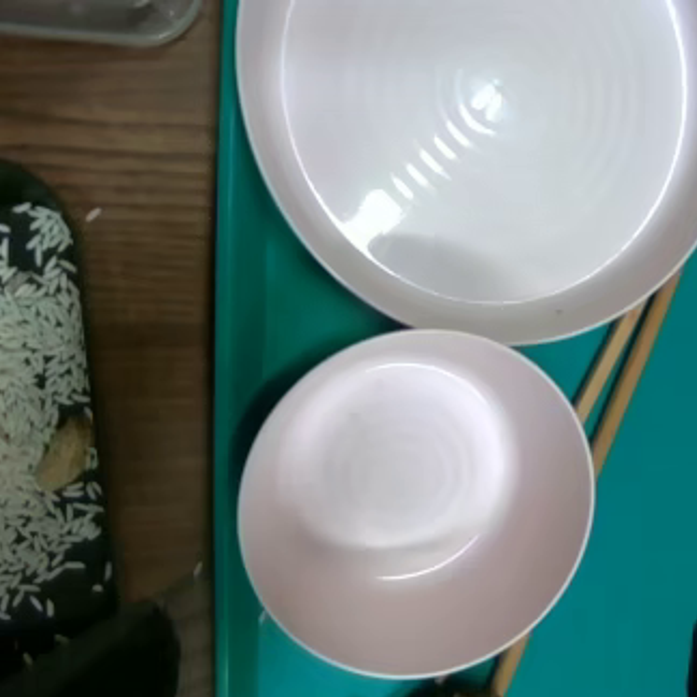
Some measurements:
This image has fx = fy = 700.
**Question:** Where should a robot be, left or right of the white plate seen at (x=493, y=138), to pull it away from the side edge of the picture it's nearest?
**Answer:** left

**Question:** Gust hitting the white plate seen at (x=493, y=138) on its centre-facing side: would it move right or left in the photo?
**Answer:** right

